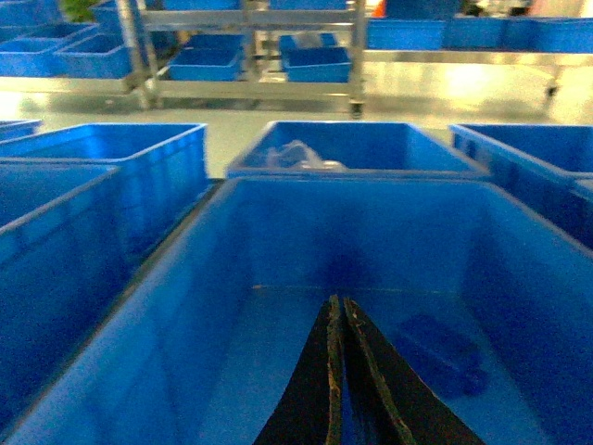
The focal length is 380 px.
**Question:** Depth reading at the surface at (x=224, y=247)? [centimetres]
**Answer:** 39.0 cm

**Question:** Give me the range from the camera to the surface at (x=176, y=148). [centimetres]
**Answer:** 74.2 cm

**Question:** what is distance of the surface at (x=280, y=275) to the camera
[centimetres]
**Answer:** 51.1 cm

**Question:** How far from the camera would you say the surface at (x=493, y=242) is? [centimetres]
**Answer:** 41.3 cm

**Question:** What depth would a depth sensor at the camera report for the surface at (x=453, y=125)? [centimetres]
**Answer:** 86.5 cm

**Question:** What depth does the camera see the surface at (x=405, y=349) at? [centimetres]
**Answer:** 37.1 cm

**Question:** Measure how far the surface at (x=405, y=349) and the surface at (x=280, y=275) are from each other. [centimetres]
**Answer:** 20.1 cm

